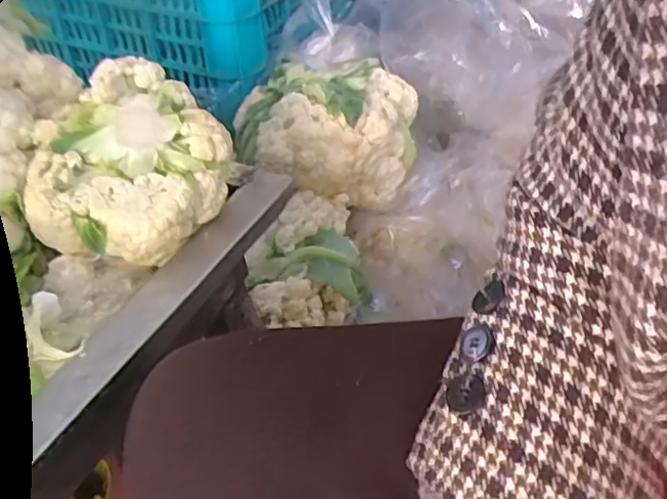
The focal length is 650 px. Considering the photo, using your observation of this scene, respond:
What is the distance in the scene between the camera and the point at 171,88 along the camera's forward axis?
49.4 cm

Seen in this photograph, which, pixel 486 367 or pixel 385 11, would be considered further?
pixel 385 11

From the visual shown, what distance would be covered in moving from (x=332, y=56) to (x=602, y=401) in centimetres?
65.9

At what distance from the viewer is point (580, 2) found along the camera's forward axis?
3.349 feet

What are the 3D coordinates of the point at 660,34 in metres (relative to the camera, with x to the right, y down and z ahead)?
(0.081, -0.053, 0.160)

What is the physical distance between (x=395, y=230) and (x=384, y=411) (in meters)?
0.540

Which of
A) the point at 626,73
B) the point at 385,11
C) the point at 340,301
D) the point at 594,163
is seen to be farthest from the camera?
the point at 385,11

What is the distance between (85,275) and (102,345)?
71 mm

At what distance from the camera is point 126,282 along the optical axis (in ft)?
1.525

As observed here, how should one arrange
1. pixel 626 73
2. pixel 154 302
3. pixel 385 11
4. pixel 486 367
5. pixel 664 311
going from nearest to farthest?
pixel 664 311 < pixel 626 73 < pixel 486 367 < pixel 154 302 < pixel 385 11

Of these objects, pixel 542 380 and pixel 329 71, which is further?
pixel 329 71

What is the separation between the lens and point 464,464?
10.54 inches

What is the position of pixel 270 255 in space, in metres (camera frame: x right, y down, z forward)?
(-0.070, 0.006, 0.723)

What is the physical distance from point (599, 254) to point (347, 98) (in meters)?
0.524

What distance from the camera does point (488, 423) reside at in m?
0.270

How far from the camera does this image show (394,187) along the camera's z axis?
819 mm

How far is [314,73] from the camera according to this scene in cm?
79.5

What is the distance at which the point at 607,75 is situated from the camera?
238mm

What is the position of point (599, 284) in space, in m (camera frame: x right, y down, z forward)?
(0.113, 0.015, 0.274)

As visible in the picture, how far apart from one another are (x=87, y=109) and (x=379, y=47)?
1.918 feet

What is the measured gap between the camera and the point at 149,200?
0.438m

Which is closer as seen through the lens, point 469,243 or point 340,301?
point 340,301
